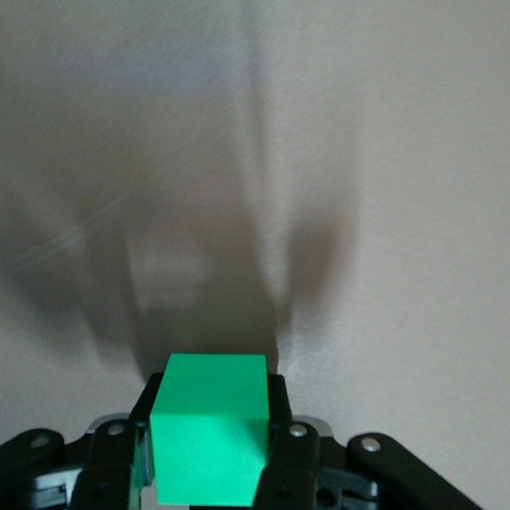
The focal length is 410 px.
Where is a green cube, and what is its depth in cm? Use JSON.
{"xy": [210, 442], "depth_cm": 11.4}
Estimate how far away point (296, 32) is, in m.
0.122
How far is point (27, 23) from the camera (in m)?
0.119
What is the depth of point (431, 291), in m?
0.153
